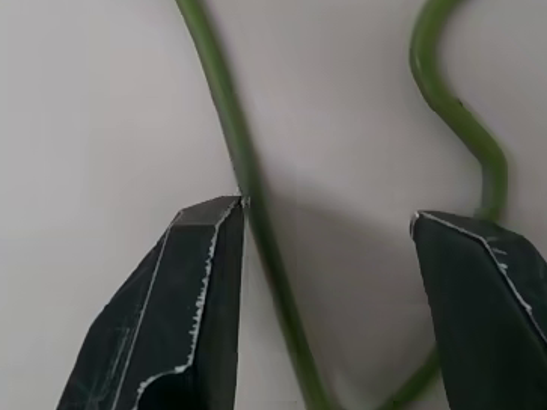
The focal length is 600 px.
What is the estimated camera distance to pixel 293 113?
0.108 metres

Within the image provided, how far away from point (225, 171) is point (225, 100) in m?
0.014

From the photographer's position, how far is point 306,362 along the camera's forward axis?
0.110 m

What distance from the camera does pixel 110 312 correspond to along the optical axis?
6.7cm

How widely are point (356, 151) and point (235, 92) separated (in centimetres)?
2.4

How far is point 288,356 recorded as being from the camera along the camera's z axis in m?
0.113

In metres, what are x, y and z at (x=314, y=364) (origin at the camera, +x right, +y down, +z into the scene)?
(0.007, 0.029, 0.110)

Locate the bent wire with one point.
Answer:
(210, 65)

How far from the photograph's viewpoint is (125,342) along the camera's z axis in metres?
0.064

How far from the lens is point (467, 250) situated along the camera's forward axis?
0.257ft

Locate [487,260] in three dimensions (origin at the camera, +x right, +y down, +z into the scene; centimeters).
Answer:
(2.7, 0.7, 7.3)

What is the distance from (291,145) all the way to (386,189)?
0.019 meters

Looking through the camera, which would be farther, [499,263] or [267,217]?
[267,217]

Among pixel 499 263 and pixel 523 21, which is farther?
pixel 523 21

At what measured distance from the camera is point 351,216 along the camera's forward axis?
0.108 metres

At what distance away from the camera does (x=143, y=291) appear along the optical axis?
69mm

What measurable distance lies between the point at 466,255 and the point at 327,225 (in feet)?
0.111
